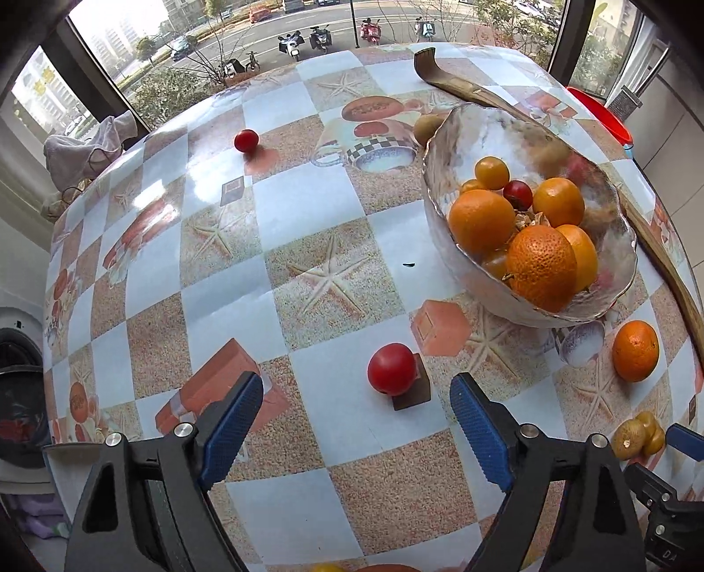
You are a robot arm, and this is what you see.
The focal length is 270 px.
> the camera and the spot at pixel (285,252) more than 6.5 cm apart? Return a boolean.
true
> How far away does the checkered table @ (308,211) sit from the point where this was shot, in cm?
Roughly 16.3 cm from the viewpoint.
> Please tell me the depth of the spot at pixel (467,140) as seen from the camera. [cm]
Its depth is about 13.4 cm.
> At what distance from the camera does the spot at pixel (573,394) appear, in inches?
Approximately 4.4 in.
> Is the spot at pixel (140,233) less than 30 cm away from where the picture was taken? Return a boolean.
true
